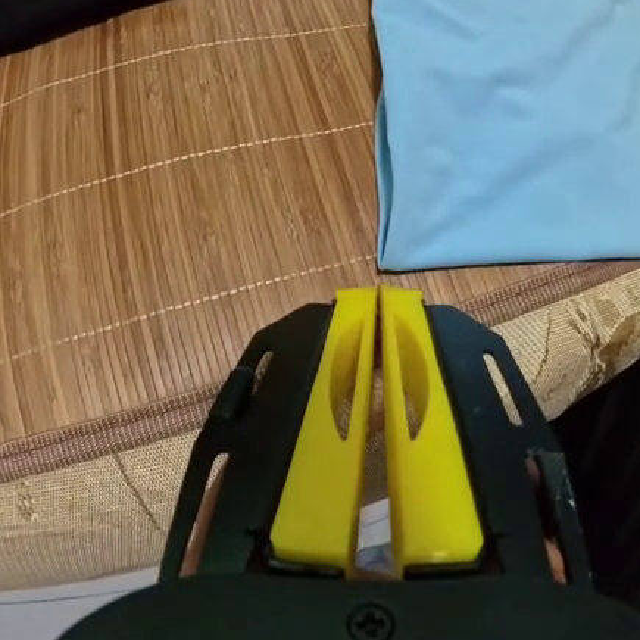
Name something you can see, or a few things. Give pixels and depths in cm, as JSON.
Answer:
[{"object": "blue short sleeve shirt", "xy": [570, 66], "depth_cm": 20.7}, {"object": "bed", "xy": [99, 172], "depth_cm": 17.9}]

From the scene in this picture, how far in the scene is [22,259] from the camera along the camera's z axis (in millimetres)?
168

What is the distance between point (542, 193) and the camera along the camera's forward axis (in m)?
0.192

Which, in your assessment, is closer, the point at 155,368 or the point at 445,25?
the point at 155,368

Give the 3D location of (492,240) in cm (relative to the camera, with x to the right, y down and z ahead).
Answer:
(8.3, -3.8, 18.6)

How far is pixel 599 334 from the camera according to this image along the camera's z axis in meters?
0.196

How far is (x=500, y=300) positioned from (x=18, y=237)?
0.237 m

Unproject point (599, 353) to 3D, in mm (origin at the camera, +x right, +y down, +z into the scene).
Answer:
(158, 21, 201)

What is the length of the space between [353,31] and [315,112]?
70mm

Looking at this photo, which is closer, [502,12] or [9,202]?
[9,202]

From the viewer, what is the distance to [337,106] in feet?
0.657

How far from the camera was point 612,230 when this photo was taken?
0.635ft

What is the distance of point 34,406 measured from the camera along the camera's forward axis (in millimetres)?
159

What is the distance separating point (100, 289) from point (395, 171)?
0.473ft

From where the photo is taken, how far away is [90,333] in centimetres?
16.7

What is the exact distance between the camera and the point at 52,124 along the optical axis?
0.179 metres

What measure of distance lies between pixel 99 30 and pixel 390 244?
216 millimetres
